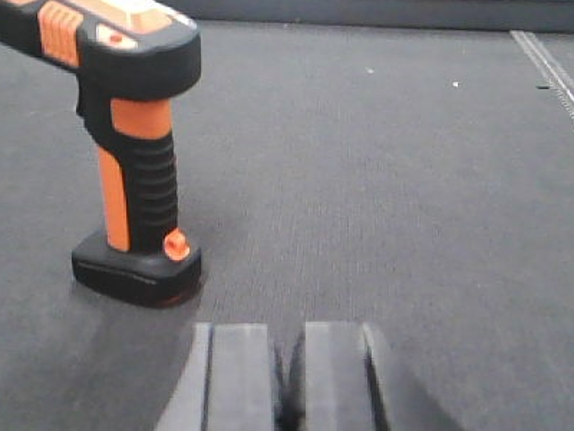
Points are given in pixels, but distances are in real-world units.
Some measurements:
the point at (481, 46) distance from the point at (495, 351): 22 in
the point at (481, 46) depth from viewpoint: 34 in
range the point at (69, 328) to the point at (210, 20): 25 in
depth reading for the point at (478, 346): 15 in
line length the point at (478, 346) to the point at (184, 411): 13 in
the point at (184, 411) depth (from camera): 4 in
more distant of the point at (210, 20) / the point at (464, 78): the point at (210, 20)
